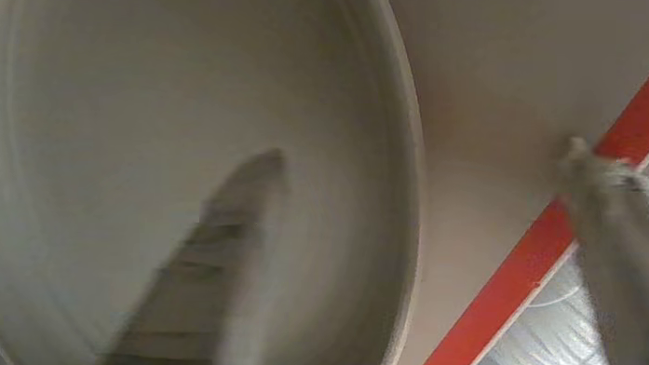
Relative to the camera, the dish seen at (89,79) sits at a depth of one hundred eighty millimetres.
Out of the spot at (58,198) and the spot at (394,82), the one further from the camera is the spot at (58,198).
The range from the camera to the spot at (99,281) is two hundred three millimetres.
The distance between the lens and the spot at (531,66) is one hundred twenty-eight millimetres.
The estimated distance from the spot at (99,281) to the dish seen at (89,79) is sixty-six millimetres.
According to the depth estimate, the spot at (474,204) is one hundred forty-one millimetres from the camera.
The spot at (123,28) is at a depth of one hundred sixty-eight millimetres.
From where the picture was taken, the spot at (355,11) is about one hundred thirty-nine millimetres away.
